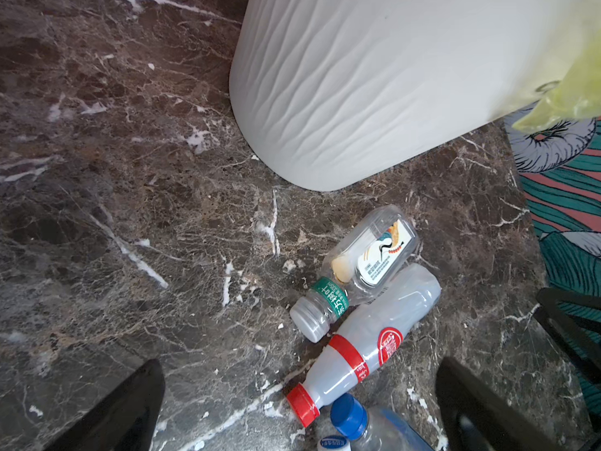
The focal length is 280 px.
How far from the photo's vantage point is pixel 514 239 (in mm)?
561

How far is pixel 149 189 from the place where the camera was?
0.257 meters

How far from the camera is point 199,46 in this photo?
313mm

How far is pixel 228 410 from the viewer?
25.2 cm

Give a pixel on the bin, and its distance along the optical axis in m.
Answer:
(359, 82), 0.179 m

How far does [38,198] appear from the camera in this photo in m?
0.217

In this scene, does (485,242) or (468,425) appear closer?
(468,425)

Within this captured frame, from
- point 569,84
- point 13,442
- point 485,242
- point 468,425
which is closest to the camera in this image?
point 468,425

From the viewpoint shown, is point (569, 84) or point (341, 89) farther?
point (341, 89)

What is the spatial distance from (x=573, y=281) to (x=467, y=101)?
691 mm

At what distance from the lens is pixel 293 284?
1.012 ft

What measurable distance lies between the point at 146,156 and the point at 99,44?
0.114 m

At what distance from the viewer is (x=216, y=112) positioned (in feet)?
1.006

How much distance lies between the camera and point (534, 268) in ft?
1.879

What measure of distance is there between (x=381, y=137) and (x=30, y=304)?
0.287 m

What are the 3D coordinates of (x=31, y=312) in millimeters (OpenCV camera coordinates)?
(-197, 59, 203)

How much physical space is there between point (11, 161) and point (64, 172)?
0.110ft

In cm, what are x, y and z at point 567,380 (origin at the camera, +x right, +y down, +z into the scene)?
(50.1, 27.2, 53.8)
